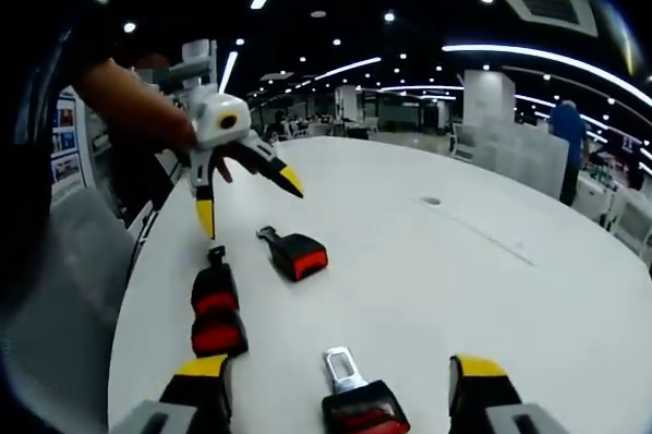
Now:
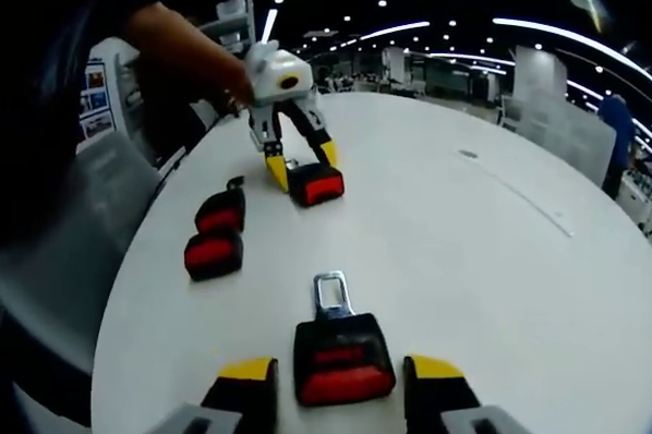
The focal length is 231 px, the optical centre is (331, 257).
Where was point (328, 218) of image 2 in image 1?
[318, 291]
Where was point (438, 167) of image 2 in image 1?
[406, 221]
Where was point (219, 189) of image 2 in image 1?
[203, 262]
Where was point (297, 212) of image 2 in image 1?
[286, 286]
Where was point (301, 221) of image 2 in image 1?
[293, 297]
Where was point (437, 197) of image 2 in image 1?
[411, 256]
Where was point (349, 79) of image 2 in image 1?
[304, 121]
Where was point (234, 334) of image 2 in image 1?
[260, 412]
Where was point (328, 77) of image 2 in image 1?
[284, 121]
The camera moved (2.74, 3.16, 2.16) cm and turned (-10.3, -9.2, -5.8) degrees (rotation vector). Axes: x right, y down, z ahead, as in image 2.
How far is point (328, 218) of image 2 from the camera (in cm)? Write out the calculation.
Same point in image 1: (318, 291)
Lens distortion: small
With the camera's turn undone = (318, 291) rotated by (10.3, 9.2, 5.8) degrees = (354, 250)
Disparity in y = 250 - 218 = 32 px
Pixels from centre = 250 - 257 = -7 px
Depth = (focal length * move down - pixels from centre * move ahead) / disparity = (231 * 3.16 - (-7) * 2.16) / 32 = (729.96 - (-15.12)) / 32 = 745.08 / 32 = 23.3 cm
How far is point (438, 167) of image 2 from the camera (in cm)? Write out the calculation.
Same point in image 1: (406, 221)
Lens distortion: too large to triangulate
Depth by eye: about 31.4 cm
